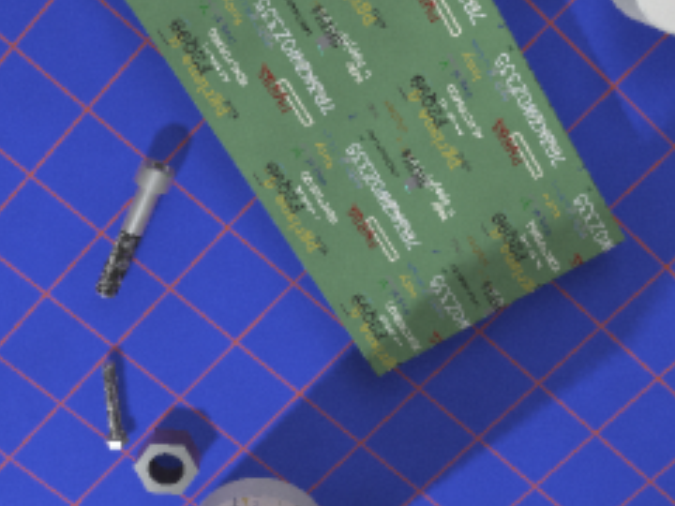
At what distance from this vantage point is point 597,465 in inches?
18.65

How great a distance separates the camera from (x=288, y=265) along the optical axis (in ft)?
1.415

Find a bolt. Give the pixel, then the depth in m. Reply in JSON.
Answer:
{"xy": [133, 223], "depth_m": 0.408}

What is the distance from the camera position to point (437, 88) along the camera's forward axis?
15.16 inches

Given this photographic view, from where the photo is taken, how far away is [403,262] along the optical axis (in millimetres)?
411

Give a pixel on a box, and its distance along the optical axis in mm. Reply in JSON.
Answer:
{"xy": [358, 68], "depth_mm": 381}

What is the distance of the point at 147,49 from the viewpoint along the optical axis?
395mm

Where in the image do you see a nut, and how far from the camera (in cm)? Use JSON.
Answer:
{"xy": [158, 473], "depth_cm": 45.9}

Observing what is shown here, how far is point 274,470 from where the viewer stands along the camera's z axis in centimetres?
46.8

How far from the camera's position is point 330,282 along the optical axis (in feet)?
1.355
